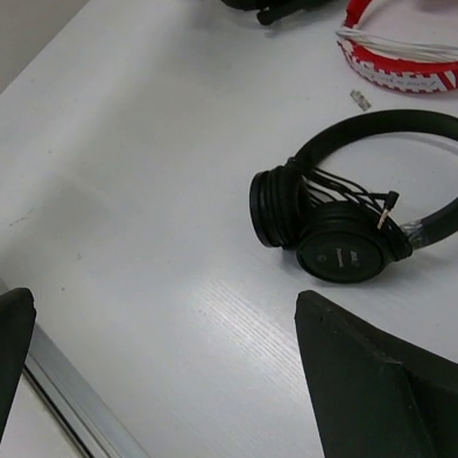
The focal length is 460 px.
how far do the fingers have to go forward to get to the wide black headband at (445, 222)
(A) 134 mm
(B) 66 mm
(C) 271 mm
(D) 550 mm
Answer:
A
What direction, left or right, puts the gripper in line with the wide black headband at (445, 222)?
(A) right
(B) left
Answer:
A
